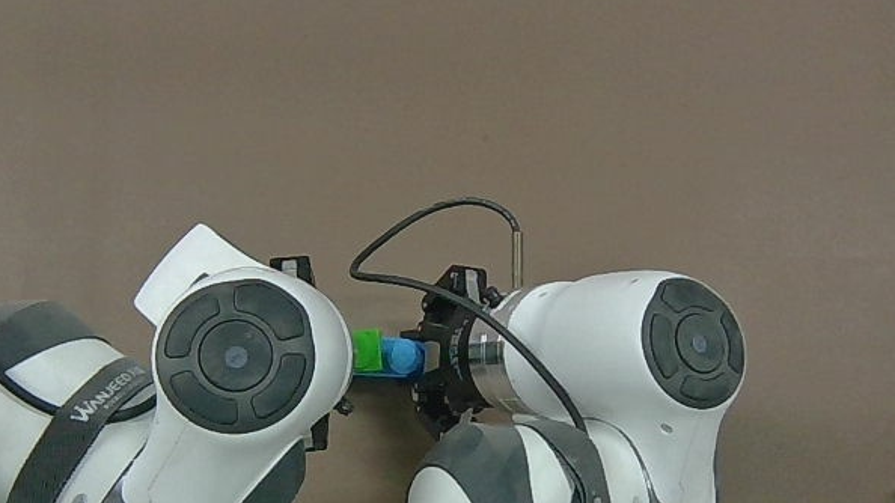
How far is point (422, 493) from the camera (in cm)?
54.6
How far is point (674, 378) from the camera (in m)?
0.527
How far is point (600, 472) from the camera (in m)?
0.545
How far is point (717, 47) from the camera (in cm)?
88.7
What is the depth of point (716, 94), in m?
0.884
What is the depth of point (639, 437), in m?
0.561
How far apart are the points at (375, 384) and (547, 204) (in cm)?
21.2
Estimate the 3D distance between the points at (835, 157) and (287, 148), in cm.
46.8
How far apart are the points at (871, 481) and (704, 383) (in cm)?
38.6
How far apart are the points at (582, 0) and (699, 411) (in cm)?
49.0
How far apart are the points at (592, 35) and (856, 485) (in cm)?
43.9
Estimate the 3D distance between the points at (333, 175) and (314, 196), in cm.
2.4
